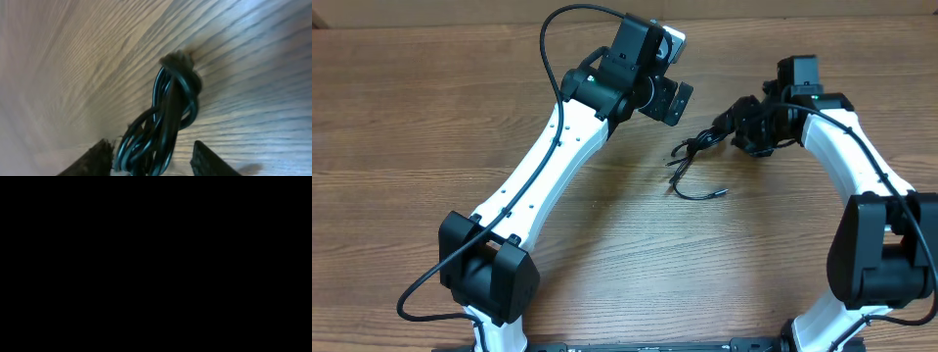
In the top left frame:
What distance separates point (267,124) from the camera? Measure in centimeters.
Its depth is about 14.0 centimeters.
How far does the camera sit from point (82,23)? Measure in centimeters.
23.2 centimeters or so.
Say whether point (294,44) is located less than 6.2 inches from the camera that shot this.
yes
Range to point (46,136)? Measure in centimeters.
Roughly 52.4 centimeters.
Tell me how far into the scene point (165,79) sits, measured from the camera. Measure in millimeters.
Depth: 156 millimeters.
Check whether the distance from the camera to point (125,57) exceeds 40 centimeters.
no
